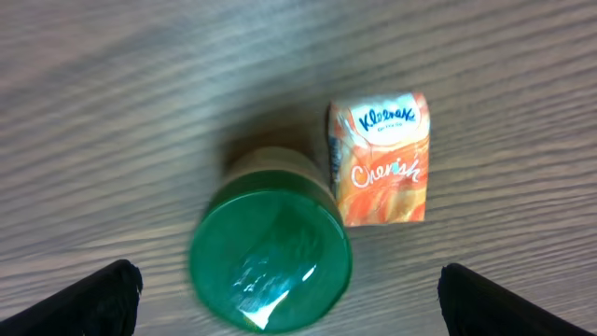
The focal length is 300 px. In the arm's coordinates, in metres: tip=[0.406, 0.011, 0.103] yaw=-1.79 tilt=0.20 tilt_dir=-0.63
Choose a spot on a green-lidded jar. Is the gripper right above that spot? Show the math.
Green-lidded jar: at (270, 259)
Going straight down, the gripper lands at: (291, 245)
Offset right in the picture ≈ -0.008 m
Offset up in the picture ≈ -0.006 m
Picture right, in the arm's axes = (cos(yaw), sin(yaw)) = (cos(-1.79), sin(-1.79)) = (-0.217, -0.976)
Picture up, in the arm's axes = (-sin(yaw), cos(yaw)) = (0.976, -0.217)
Move = offset right * picture right + offset up * picture up = -0.008 * (-0.217, -0.976) + (-0.006) * (0.976, -0.217) = (-0.004, 0.009) m
Goal = tip + move = (0.406, 0.011) + (-0.004, 0.009) = (0.402, 0.020) m
Distance to move = sqrt((-0.004)^2 + 0.009^2) = 0.010 m
Lined up (within 0.02 m)? 0.010 < 0.02, so yes
